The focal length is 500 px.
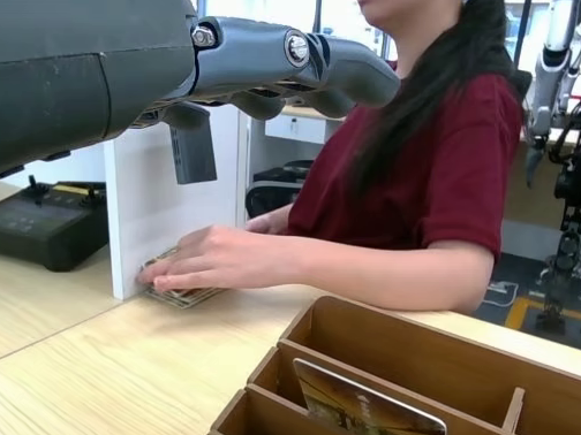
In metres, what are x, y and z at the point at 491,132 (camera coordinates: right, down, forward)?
(0.245, -0.103, 0.622)

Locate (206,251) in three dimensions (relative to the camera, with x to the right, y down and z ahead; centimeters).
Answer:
(-8.3, 3.4, 48.8)

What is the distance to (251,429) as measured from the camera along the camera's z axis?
0.705 ft

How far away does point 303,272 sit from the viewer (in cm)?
50.2

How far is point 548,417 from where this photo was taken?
194mm

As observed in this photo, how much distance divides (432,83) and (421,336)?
53.8 centimetres

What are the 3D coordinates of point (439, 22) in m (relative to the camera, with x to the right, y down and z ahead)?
(0.210, -0.276, 0.721)

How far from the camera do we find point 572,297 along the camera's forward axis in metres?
2.042

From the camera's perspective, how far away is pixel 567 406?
0.190m

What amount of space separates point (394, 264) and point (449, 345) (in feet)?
1.019

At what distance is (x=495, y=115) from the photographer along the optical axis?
631 millimetres

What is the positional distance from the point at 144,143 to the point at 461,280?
0.354 metres

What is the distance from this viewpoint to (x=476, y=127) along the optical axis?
626 mm

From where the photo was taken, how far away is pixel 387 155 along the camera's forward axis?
0.714 meters

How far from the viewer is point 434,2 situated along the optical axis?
70.7 centimetres
